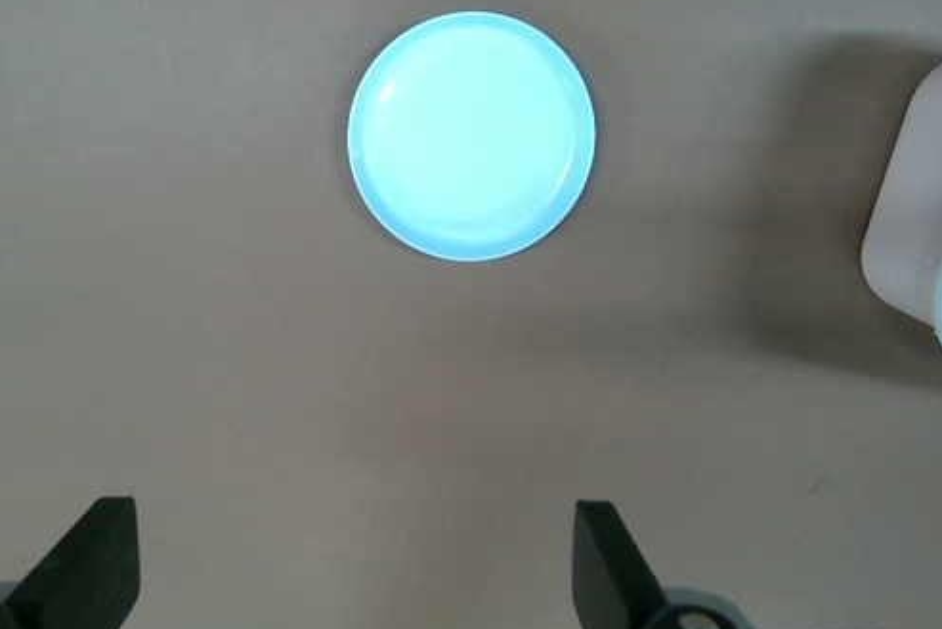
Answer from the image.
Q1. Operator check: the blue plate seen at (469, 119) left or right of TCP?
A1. Right

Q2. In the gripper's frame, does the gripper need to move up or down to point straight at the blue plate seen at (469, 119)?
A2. Up

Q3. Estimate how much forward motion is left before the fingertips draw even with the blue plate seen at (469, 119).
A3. About 0.416 m

